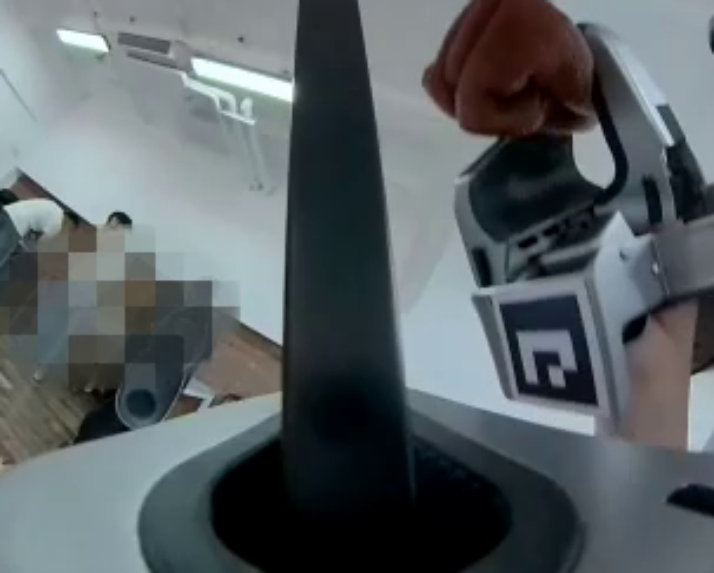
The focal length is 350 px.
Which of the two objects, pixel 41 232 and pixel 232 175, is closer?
pixel 41 232

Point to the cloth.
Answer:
[517, 64]

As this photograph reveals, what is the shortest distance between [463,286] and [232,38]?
3.44 metres

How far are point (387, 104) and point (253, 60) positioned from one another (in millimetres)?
1423

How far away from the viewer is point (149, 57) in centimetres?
266.0

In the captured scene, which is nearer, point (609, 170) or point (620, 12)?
point (620, 12)

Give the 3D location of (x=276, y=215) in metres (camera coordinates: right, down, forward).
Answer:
(-0.931, -0.806, 4.018)

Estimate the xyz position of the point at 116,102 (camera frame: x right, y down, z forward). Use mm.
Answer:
(-3705, -2679, 4333)

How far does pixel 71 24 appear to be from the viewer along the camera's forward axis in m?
3.36

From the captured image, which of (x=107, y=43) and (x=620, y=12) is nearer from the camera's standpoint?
(x=620, y=12)

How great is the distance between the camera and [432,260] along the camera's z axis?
2319 millimetres

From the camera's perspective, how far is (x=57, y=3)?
3186mm

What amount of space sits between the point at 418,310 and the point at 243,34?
10.538ft

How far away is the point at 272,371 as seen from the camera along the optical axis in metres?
3.46

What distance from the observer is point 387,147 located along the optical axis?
11.579 feet

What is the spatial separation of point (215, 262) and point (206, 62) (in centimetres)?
207.7

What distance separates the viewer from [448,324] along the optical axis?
3366 millimetres

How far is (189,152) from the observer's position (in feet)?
13.70
